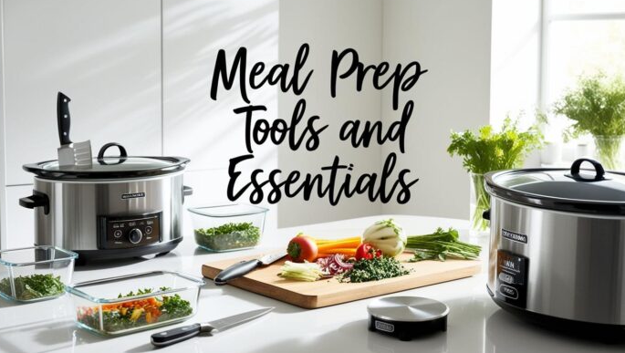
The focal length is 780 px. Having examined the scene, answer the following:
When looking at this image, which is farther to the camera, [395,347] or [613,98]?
[613,98]

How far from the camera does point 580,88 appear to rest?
396cm

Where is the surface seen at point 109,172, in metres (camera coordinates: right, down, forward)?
(-0.48, -0.01, 1.84)

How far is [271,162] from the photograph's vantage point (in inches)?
156

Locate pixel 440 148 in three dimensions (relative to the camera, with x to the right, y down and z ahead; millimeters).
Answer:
(808, -179, 4915)

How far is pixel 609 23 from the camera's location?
4398mm

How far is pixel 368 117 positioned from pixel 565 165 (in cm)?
133

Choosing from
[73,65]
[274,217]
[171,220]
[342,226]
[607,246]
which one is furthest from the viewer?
[274,217]

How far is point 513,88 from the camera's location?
464 centimetres

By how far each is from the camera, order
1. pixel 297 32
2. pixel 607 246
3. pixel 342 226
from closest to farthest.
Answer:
pixel 607 246 → pixel 342 226 → pixel 297 32

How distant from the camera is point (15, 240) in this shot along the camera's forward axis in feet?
10.3

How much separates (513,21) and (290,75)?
53.9 inches

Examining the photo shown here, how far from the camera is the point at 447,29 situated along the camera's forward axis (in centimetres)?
478

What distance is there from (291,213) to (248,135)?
1.30m

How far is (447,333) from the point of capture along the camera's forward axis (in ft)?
4.82

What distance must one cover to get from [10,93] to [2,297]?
1.63 metres

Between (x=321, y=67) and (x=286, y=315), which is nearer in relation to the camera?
(x=286, y=315)

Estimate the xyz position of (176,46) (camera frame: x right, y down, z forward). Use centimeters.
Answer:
(-62, -59, 354)

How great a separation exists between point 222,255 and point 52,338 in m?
0.69

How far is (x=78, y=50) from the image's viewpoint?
326 cm

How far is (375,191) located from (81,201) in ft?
12.2

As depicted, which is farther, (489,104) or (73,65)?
(489,104)

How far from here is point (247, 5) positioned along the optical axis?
3.77m
